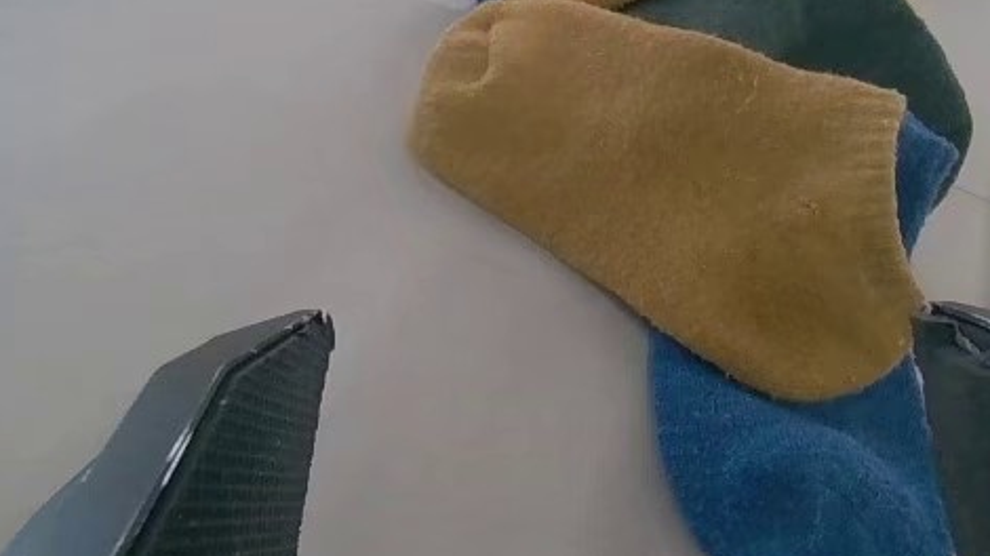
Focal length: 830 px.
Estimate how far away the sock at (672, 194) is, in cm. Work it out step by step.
Real span: about 14.6 cm
Opposite edges: (415, 117), (907, 266)
Span in the image = sqrt((907 - 415)^2 + (266 - 117)^2) = 514 px
Distance from the camera = focal length * real span / span in the image = 830 * 14.6 / 514 = 23.6 cm
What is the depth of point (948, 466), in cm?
9.0
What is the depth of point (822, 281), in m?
0.215
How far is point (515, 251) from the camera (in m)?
0.239
